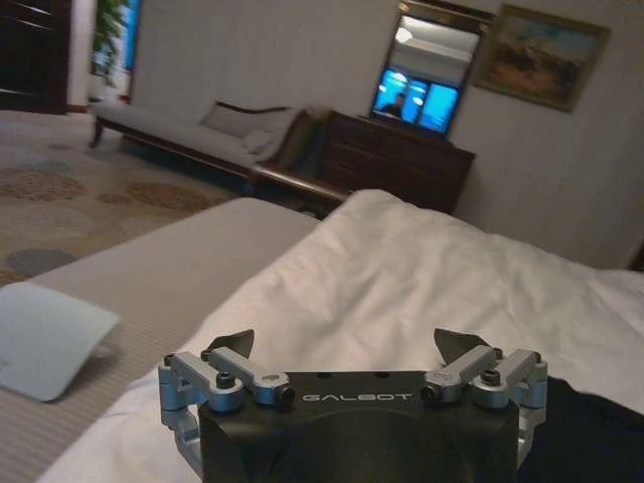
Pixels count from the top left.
Query: Let me know the depth of the spot at pixel [311, 55].
Result: 3.43 m.
Query: Let me know the depth of the spot at pixel [198, 65].
Result: 3.66 m.
Query: Let me know the depth of the spot at pixel [608, 66].
Result: 2.98 m.
Query: Let me know the depth of the spot at pixel [625, 161].
Result: 3.12 m.
Query: Let me know the depth of the spot at pixel [302, 149].
Result: 3.22 m.
Query: Let me know the depth of the spot at pixel [596, 259].
Result: 3.35 m.
Query: Distance of the spot at pixel [335, 57] from the lens?
Result: 3.39 m.
Query: Can you estimate how far the spot at pixel [198, 65] is from the spot at pixel [625, 161]?
Result: 3.72 m.
